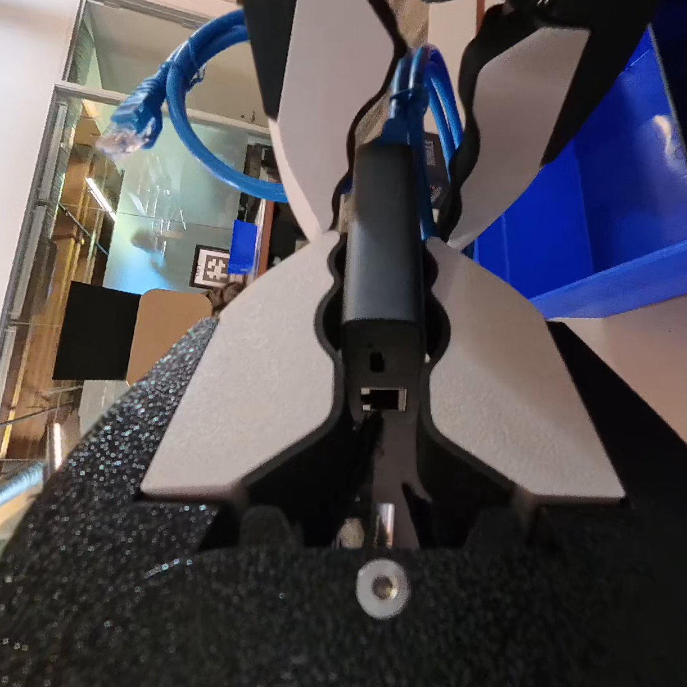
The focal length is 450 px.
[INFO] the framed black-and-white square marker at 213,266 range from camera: 2.7 metres
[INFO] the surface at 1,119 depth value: 3.4 metres
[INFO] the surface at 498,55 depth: 0.1 metres
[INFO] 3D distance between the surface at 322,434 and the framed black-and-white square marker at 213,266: 2.7 metres
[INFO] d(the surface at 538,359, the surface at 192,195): 4.2 metres
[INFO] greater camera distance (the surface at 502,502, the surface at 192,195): The surface at 192,195
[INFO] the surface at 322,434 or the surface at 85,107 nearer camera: The surface at 322,434
